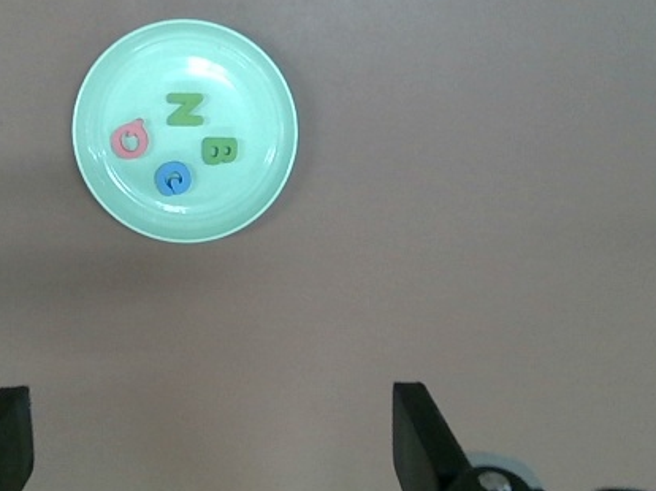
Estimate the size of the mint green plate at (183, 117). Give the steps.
True size ~ 19.7 cm
Opposite edges: (73, 130), (297, 130)
Size in pixels = 297 - 73 = 224 px
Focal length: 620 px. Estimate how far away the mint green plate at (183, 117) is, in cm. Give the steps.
Distance from the camera = focal length * true size / size in pixels = 620 * 19.7 / 224 = 54.5 cm
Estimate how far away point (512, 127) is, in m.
0.580
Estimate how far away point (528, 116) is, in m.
0.579
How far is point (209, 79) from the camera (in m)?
0.556
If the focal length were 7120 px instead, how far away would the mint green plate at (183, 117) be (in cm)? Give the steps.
Distance from the camera = focal length * true size / size in pixels = 7120 * 19.7 / 224 = 626.2 cm
